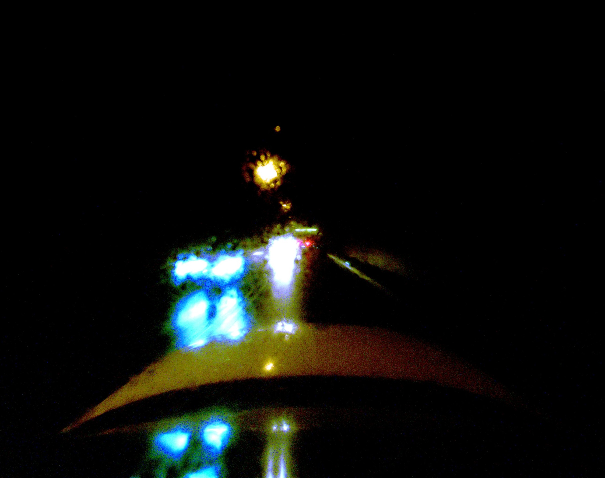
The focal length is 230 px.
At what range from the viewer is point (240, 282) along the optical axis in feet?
32.1

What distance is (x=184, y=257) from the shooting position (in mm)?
12338

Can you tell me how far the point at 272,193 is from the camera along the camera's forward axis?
57.1ft

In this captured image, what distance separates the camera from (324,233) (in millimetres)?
77108

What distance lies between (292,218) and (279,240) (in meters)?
41.9

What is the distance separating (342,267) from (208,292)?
6.71 metres

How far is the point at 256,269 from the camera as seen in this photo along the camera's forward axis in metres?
10.2

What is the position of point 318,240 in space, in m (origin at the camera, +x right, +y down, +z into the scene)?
(3.91, 1.01, 77.14)

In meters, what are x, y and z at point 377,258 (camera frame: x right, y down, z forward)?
(3.47, 1.02, 11.16)

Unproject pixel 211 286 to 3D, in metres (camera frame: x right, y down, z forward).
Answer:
(-4.00, 2.03, 9.51)

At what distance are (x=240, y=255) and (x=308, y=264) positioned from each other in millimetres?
67568

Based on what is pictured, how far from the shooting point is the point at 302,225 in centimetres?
7706

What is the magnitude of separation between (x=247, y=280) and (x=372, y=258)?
6582 millimetres

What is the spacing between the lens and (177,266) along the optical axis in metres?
11.5

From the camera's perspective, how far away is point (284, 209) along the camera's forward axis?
80.2 ft

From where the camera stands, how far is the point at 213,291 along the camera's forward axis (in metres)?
9.49
